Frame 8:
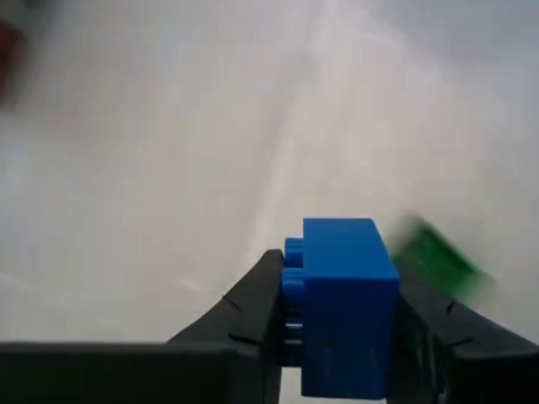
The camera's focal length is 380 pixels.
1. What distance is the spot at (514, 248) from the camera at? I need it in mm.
221
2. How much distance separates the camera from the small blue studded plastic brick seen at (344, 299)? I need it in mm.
77
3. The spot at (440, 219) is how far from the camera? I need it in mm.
235
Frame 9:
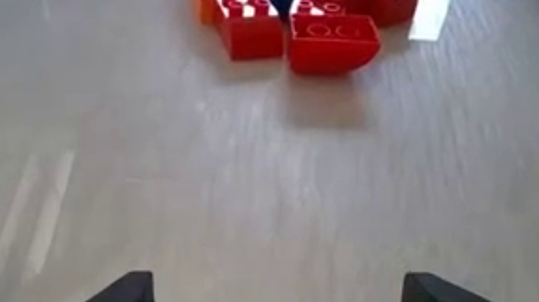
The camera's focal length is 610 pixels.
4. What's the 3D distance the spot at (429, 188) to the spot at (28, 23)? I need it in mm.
258
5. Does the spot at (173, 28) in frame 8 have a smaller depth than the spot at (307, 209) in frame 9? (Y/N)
N.
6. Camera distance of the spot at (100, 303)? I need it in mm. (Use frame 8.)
284
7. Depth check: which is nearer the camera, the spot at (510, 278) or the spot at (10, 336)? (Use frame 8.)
spot at (510, 278)
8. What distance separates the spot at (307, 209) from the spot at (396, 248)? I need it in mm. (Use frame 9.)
41
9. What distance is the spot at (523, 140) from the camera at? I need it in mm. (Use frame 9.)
326
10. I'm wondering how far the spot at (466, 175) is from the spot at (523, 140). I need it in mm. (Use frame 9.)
48
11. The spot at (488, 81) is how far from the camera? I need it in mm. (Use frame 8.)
246
